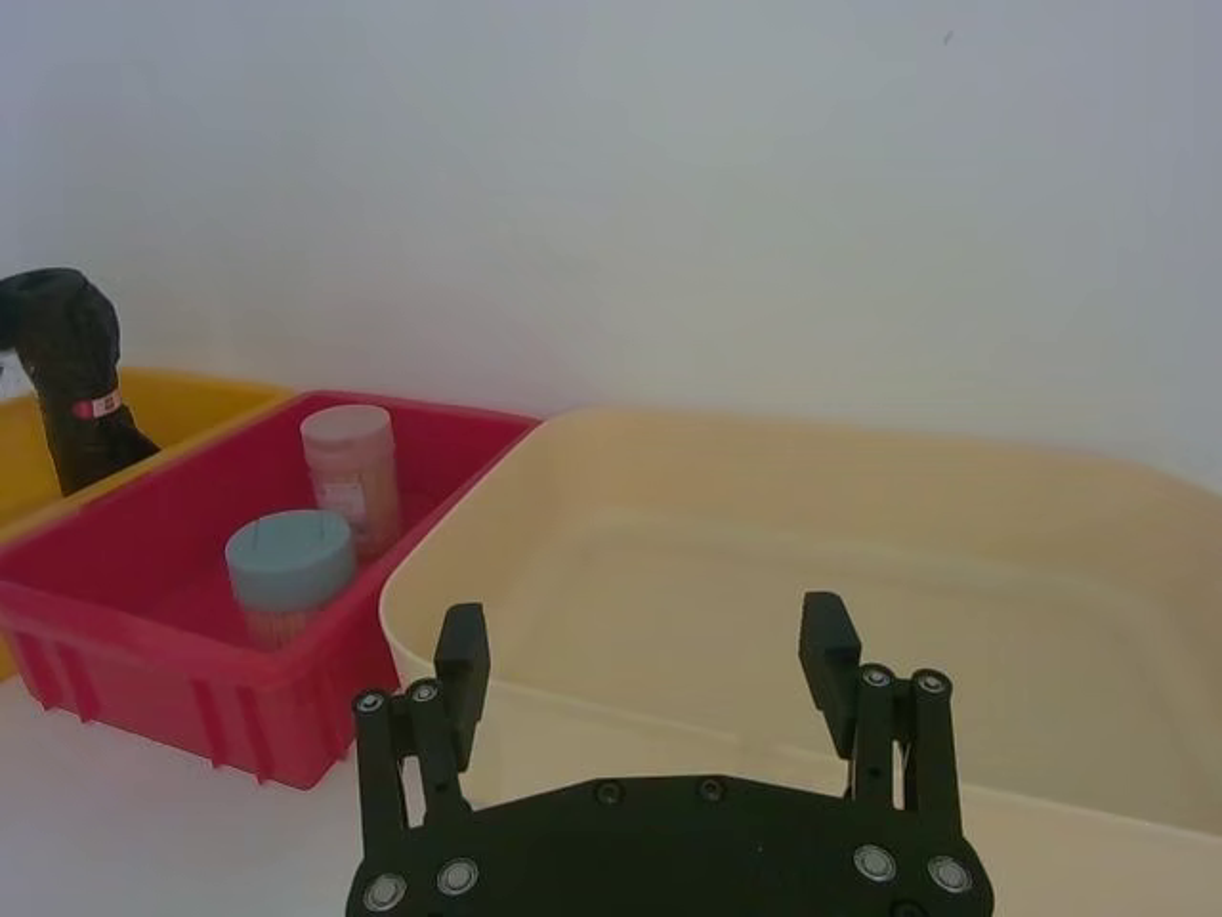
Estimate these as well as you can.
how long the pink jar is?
9.1 cm

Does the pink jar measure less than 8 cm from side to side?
yes

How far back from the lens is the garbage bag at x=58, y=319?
39.8 cm

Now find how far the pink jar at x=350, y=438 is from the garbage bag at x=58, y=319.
16.7 cm

